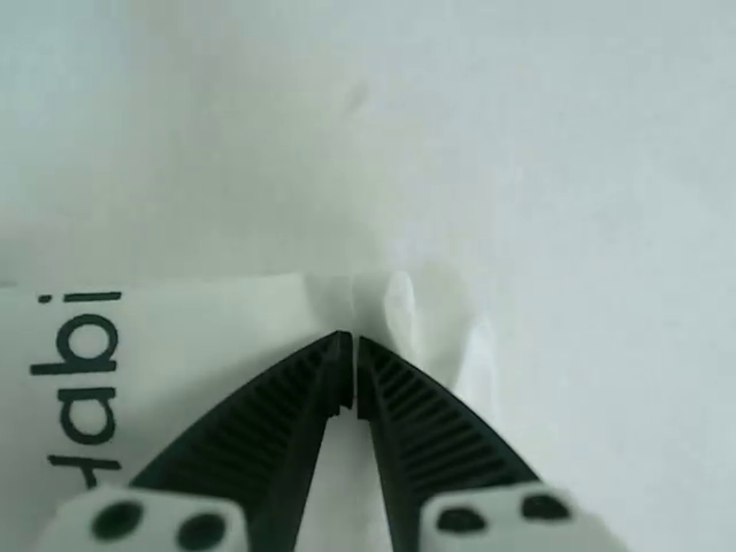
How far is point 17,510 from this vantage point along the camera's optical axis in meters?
0.132

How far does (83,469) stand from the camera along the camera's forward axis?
133 millimetres

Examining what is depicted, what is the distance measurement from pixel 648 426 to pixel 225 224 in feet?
0.421

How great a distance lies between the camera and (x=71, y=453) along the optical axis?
13.2 centimetres

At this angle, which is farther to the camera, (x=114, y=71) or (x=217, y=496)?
(x=114, y=71)

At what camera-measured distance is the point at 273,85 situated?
0.147 meters

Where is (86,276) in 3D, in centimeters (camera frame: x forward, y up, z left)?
(14.2, 0.0, 8.0)

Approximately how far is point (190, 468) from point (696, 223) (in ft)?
0.465

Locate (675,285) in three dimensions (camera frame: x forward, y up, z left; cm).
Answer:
(14.5, -0.3, -8.2)

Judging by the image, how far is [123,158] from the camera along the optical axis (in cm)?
14.5

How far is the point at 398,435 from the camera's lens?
9.7 centimetres

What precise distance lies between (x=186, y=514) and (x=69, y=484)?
0.081 m

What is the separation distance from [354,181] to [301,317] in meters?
0.041

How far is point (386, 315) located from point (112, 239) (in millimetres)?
78

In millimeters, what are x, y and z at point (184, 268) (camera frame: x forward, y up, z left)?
(143, 2, 54)

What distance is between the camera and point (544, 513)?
7.5 cm

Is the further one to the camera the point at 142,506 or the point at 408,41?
the point at 408,41

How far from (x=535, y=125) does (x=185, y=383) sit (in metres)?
0.118

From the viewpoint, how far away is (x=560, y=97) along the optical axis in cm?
14.8

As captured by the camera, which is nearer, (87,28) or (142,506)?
(142,506)

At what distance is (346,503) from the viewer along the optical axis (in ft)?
0.459
